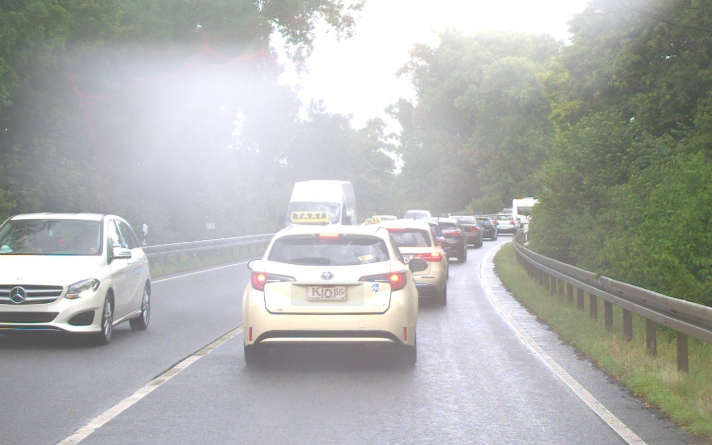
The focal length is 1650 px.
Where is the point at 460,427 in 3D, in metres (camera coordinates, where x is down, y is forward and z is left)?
(1.47, 11.81, -0.75)

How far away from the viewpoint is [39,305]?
19.6 meters

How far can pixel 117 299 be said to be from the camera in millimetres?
19888

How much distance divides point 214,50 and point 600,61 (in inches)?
737

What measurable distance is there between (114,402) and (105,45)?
34.4m

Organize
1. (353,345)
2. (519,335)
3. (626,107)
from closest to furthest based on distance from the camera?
(353,345), (519,335), (626,107)

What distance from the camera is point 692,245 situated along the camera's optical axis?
22.4 metres

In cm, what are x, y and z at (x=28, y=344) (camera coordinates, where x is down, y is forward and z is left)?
(142, 1940, 385)

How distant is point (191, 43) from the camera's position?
60244 mm

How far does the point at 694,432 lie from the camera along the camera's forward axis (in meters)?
11.5

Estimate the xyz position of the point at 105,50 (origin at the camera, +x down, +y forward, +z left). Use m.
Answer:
(-4.85, 46.90, 7.09)

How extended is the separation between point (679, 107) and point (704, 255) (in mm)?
21894

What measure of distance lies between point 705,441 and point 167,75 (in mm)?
44390

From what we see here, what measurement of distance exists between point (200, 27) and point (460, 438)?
50.3 meters

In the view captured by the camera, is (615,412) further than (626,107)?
No

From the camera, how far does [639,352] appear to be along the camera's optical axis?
18.1 meters

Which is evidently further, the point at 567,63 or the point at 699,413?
the point at 567,63

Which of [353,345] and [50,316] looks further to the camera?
[50,316]

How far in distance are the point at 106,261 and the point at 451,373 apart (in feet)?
19.6

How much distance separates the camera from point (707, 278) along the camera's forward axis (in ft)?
64.7

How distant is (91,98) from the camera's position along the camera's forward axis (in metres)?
46.9

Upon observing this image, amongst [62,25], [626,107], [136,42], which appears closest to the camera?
[62,25]

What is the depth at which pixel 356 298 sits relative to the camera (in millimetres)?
15790
